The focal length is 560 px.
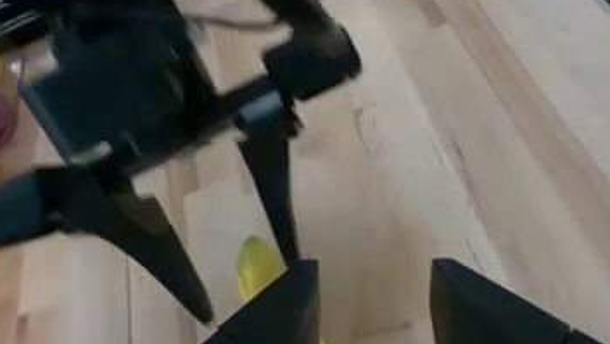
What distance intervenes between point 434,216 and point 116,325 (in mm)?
209

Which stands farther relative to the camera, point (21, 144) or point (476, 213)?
point (21, 144)

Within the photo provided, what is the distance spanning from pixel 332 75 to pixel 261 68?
0.210 meters

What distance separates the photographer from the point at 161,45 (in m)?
0.196

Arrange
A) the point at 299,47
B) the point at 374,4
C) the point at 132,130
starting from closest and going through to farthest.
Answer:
the point at 132,130
the point at 299,47
the point at 374,4

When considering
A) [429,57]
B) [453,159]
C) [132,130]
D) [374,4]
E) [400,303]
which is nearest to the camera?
[132,130]

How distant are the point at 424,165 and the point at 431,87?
0.209ft

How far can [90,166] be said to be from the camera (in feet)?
0.836

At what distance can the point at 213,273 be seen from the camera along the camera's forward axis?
35.2 centimetres

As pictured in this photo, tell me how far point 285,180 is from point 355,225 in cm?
9.1

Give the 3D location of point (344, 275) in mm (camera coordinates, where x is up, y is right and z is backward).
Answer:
(-59, 23, -319)

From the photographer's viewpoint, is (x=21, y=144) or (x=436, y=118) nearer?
(x=436, y=118)

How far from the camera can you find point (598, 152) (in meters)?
0.308

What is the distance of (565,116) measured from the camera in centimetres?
32.9

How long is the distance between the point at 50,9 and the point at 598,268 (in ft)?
0.910

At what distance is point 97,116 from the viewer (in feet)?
0.660

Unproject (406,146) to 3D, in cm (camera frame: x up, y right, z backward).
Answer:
(1.7, 6.5, -35.6)

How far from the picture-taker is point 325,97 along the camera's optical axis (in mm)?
405

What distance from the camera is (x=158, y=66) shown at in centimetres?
19.9

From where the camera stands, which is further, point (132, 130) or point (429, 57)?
point (429, 57)

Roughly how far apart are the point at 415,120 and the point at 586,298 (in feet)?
0.500

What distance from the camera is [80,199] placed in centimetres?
25.3

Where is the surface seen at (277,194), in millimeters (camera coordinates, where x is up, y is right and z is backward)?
(-10, -13, -260)
